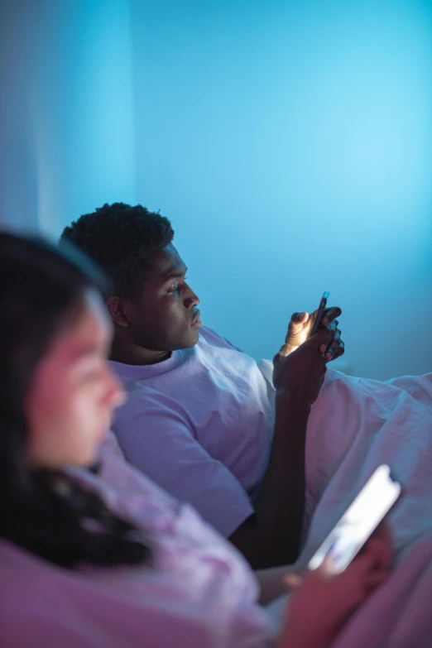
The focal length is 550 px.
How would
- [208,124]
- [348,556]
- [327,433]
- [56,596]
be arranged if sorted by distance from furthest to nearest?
[208,124]
[327,433]
[348,556]
[56,596]

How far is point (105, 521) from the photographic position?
0.55 meters

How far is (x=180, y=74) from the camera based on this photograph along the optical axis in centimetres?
196

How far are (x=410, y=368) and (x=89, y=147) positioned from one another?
1.50 m

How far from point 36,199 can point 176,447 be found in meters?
0.74

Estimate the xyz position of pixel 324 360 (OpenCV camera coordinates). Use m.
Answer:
(0.21, 0.07, 1.07)

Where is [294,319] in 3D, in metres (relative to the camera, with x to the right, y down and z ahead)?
(0.17, -0.01, 1.20)

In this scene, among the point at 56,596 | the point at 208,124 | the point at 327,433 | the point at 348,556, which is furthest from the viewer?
the point at 208,124

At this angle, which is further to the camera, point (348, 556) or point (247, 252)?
point (247, 252)

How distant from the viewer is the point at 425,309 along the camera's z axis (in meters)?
2.20

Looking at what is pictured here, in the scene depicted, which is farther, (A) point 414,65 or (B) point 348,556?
(A) point 414,65

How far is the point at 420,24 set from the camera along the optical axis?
1996 mm

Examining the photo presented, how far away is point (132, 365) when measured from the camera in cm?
110

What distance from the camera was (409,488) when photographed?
2.75ft

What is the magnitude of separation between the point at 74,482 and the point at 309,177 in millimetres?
1744

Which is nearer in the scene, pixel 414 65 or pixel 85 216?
pixel 85 216

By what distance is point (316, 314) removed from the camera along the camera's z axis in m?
1.15

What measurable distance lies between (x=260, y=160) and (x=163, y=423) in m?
1.40

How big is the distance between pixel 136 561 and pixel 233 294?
5.44 feet

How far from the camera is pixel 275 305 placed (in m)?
2.14

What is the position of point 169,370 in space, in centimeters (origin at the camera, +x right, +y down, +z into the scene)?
(-10, 9, 112)

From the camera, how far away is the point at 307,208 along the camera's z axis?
6.89ft

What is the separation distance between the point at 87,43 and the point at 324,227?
1050mm
